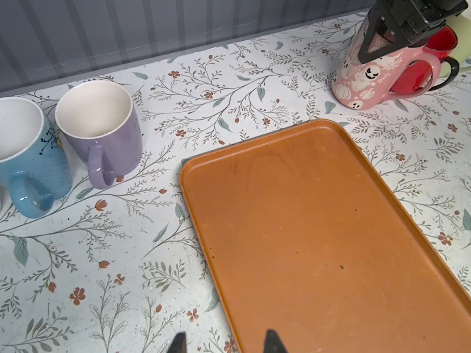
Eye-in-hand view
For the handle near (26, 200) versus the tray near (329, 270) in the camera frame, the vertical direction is up.
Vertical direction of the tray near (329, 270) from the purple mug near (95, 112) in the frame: down
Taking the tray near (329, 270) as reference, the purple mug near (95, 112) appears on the left side in the photo.
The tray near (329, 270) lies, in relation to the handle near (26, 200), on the right side of it in the image.
